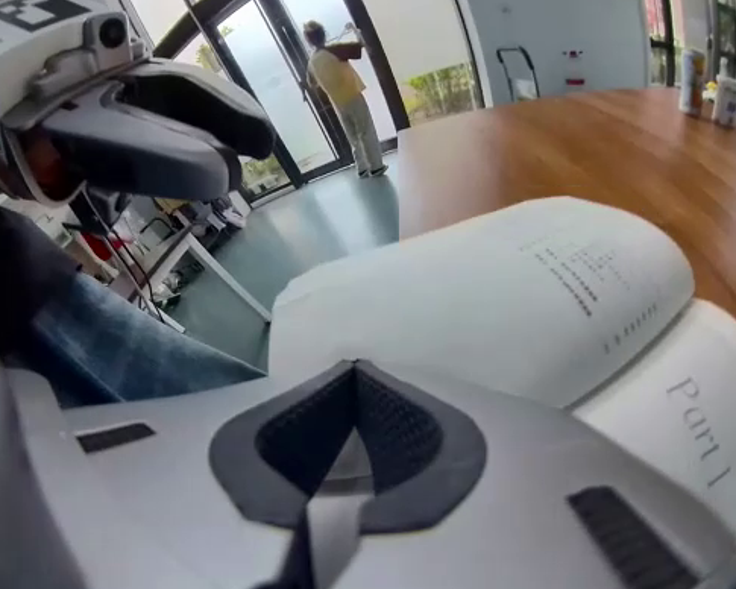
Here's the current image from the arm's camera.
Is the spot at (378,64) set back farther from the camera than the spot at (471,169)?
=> Yes.
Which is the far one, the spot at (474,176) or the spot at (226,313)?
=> The spot at (226,313).
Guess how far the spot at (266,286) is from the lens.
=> ~5.8 feet.
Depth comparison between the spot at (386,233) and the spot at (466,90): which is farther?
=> The spot at (466,90).
